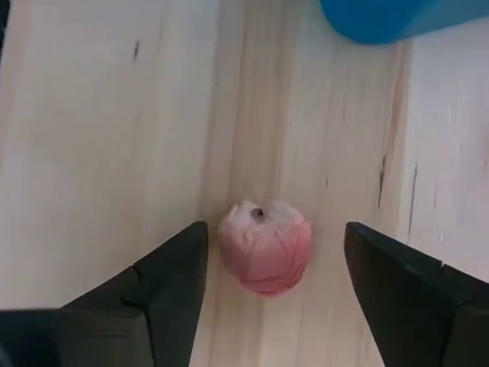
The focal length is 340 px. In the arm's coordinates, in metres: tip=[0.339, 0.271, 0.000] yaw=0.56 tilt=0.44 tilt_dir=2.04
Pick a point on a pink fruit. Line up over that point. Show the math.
Pink fruit: at (266, 245)
Where the gripper would land: (285, 237)
Offset right in the image ≈ -0.008 m
Offset up in the image ≈ -0.001 m
Image right, in the arm's axes = (cos(yaw), sin(yaw)) = (cos(0.56), sin(0.56)) = (0.847, 0.531)
Image up, in the arm's axes = (-sin(yaw), cos(yaw)) = (-0.531, 0.847)
Move = offset right * image right + offset up * image up = -0.008 * (0.847, 0.531) + (-0.001) * (-0.531, 0.847) = (-0.006, -0.005) m
New position = tip + move = (0.339, 0.271) + (-0.006, -0.005) = (0.333, 0.266) m
Length of the move = sqrt((-0.006)^2 + (-0.005)^2) = 0.008 m
Already lined up (within 0.02 m)? 0.008 < 0.02, so yes
